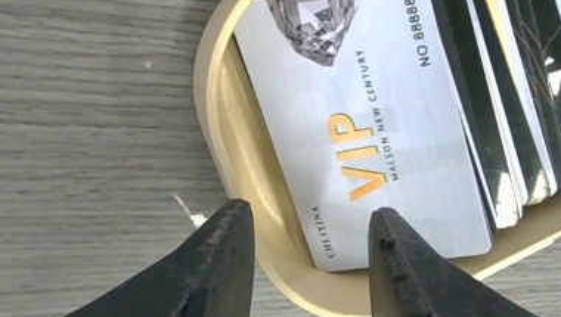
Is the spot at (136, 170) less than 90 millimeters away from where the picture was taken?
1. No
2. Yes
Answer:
1
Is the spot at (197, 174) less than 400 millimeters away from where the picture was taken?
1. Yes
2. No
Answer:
1
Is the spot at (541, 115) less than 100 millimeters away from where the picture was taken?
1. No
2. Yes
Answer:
1
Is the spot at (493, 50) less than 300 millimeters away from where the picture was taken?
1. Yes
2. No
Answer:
1
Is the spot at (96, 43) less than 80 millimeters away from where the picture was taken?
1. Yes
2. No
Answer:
2
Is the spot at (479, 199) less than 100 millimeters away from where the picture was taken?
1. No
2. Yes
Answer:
1
